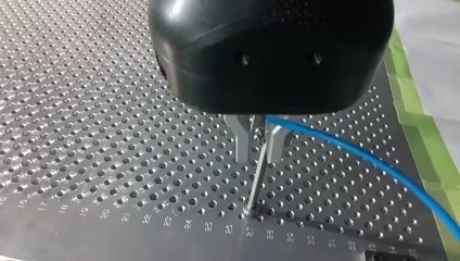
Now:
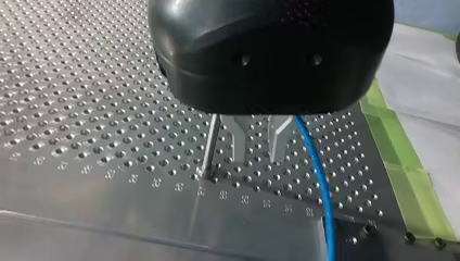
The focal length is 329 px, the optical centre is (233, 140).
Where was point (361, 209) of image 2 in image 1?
[401, 237]
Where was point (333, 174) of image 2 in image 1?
[373, 200]
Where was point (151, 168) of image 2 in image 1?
[201, 210]
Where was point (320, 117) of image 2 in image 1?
[356, 134]
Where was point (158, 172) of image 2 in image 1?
[209, 215]
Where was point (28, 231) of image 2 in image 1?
out of view
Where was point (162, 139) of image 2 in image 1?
[207, 177]
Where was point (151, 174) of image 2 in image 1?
[202, 218]
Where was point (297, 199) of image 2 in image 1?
[339, 232]
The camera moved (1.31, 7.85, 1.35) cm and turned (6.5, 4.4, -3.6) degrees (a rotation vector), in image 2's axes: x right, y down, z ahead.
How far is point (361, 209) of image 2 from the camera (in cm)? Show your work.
In image 1: (401, 237)
Lens distortion: small
Without the rotation = (401, 237) rotated by (-6.5, -4.4, 3.6) degrees = (369, 285)
Disparity in y = 285 − 209 = 76 px
Pixels from centre = 285 − 140 = 145 px
Depth = (focal length × move down − pixels from centre × move ahead) ÷ disparity = (329 × 7.85 − 145 × 1.35) ÷ 76 = (2582.65 − 195.75) ÷ 76 = 2386.9 ÷ 76 = 31.4 cm
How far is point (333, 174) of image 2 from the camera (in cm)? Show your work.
In image 1: (373, 200)
Lens distortion: small
Without the rotation = (373, 200) rotated by (-6.5, -4.4, 3.6) degrees = (342, 245)
Disparity in y = 245 − 174 = 71 px
Pixels from centre = 245 − 140 = 105 px
Depth = (focal length × move down − pixels from centre × move ahead) ÷ disparity = (329 × 7.85 − 105 × 1.35) ÷ 71 = (2582.65 − 141.75) ÷ 71 = 2440.9 ÷ 71 = 34.4 cm
